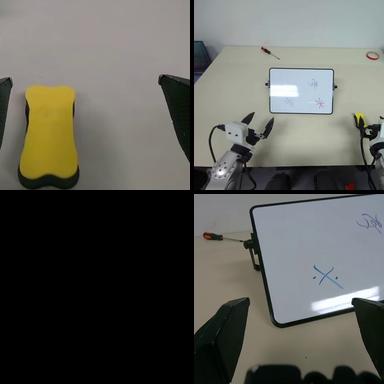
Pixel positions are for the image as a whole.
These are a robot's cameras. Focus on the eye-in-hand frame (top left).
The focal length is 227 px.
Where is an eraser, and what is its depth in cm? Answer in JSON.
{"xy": [50, 135], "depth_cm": 14.4}
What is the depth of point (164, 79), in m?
0.101
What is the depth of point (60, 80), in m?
0.208
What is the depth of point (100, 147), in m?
0.157
